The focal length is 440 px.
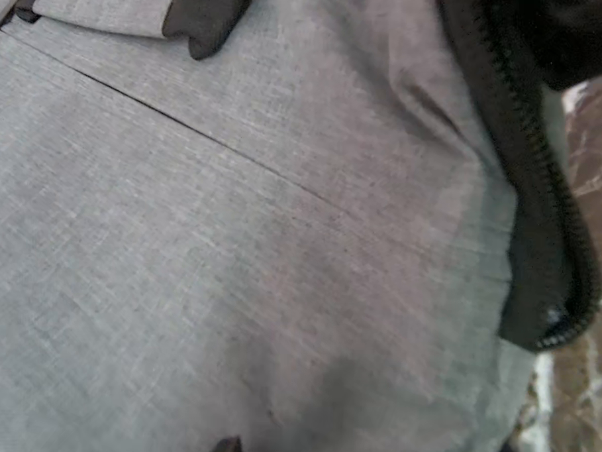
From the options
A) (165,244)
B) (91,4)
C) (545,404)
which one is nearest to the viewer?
(545,404)

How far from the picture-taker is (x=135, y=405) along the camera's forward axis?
0.113 m

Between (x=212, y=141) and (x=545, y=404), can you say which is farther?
(x=212, y=141)

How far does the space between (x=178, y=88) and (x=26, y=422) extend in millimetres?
93

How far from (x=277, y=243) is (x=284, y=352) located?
2.3cm

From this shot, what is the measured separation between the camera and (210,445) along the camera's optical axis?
103mm

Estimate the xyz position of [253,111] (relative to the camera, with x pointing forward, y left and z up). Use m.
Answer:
(0.122, 0.012, 0.029)

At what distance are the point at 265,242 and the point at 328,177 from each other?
0.069 ft

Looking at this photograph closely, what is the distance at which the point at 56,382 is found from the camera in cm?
12.3

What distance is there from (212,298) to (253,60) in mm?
63

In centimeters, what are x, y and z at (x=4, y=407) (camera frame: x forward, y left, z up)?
(12.7, 7.4, -4.3)

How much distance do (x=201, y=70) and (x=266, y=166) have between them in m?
0.046

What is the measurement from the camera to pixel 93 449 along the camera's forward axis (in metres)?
0.114

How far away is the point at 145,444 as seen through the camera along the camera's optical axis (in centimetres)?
10.9

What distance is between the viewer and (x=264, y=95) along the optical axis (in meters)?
0.121

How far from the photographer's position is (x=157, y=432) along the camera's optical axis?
10.9 cm

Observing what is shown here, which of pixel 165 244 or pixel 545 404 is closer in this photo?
pixel 545 404

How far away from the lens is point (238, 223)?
114 millimetres

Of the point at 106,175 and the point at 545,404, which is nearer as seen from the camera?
the point at 545,404

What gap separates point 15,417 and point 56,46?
0.482ft

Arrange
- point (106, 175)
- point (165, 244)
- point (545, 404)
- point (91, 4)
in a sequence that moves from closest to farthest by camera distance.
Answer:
1. point (545, 404)
2. point (165, 244)
3. point (106, 175)
4. point (91, 4)

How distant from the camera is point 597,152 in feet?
0.393

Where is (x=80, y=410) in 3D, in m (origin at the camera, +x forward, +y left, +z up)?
(0.118, 0.052, -0.041)
